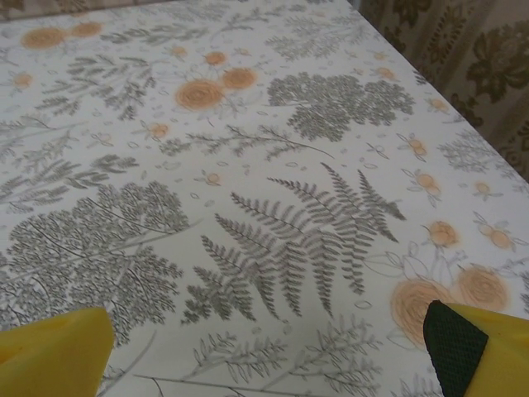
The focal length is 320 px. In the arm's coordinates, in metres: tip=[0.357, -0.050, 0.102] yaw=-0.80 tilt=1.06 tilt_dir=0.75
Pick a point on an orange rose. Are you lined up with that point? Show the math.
Orange rose: pixel (412, 297)
Spot straight below the gripper: (264, 367)
Gap right in the picture ≈ 0.088 m
Gap up in the picture ≈ 0.036 m
Picture right, in the arm's axes = (cos(yaw), sin(yaw)) = (cos(-0.80), sin(-0.80)) = (0.697, -0.717)
Picture up, in the arm's axes = (-sin(yaw), cos(yaw)) = (0.717, 0.697)
Move = gap right × picture right + gap up × picture up = 0.088 × (0.697, -0.717) + 0.036 × (0.717, 0.697) = (0.087, -0.038) m
Target = tip + move = (0.357, -0.050) + (0.087, -0.038) = (0.444, -0.088) m
Length of the move = √(0.087² + (-0.038)²) = 0.095 m
Lined up (within 0.02 m)? 0.095 ≥ 0.02, so no
